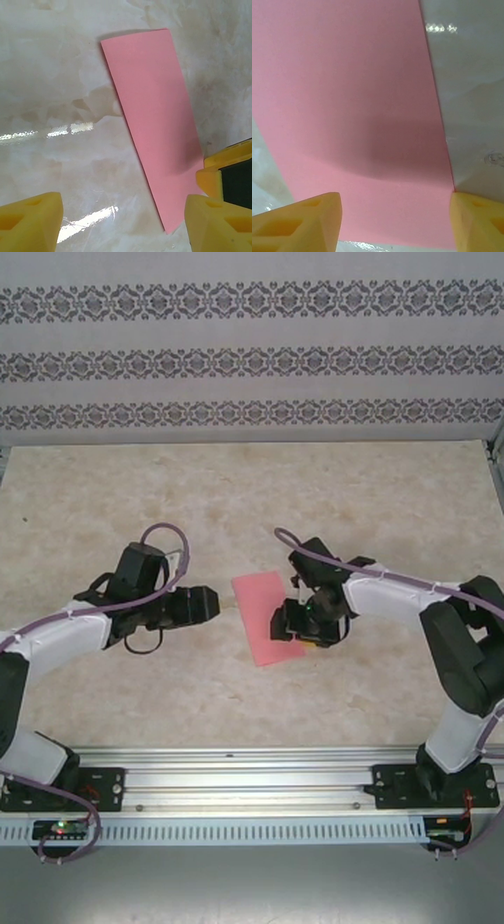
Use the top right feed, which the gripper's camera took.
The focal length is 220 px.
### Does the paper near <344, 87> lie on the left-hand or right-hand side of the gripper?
Confirmed: left.

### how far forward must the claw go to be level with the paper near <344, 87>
0.6 inches from the fingertips.

